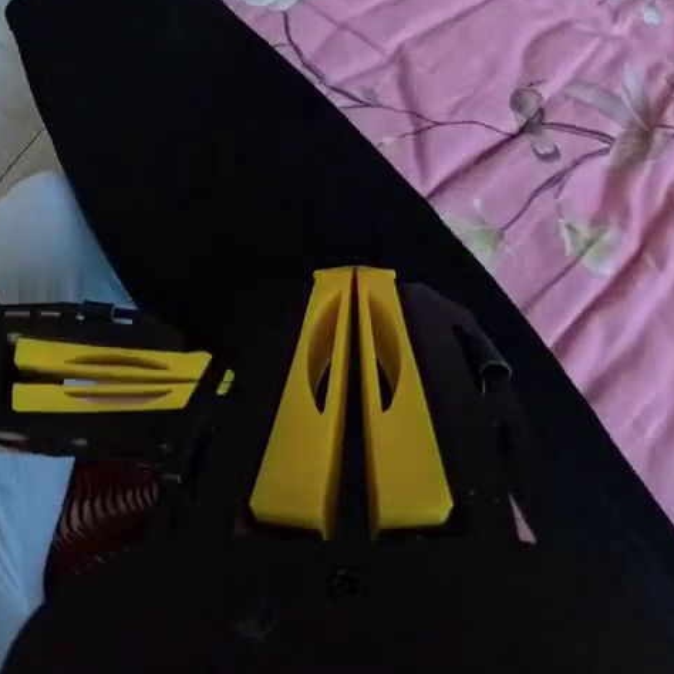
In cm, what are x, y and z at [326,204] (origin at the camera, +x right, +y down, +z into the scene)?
(-0.7, -7.8, 22.7)

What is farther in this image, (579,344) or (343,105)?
(343,105)

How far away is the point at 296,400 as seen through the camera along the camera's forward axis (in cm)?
8.1

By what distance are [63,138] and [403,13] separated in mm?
324

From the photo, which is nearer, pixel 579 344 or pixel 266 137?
pixel 579 344

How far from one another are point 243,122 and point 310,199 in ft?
0.276

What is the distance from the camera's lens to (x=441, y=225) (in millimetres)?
208

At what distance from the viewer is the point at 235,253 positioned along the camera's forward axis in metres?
0.240

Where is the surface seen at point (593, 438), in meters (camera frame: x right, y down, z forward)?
(0.129, 0.057, 0.178)

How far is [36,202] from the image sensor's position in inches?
11.99

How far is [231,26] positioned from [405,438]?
1.156ft

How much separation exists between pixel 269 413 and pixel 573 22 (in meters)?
0.335

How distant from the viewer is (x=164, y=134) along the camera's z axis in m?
0.263

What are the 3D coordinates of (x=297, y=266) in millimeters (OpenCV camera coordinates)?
(-23, -41, 229)

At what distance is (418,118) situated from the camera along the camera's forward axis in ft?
0.704

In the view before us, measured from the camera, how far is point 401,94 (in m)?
0.219

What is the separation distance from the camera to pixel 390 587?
4.9 centimetres

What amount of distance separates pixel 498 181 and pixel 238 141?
0.571 ft

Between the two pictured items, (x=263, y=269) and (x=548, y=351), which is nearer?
(x=548, y=351)

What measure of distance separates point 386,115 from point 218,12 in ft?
0.691

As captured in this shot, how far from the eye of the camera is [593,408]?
0.590ft
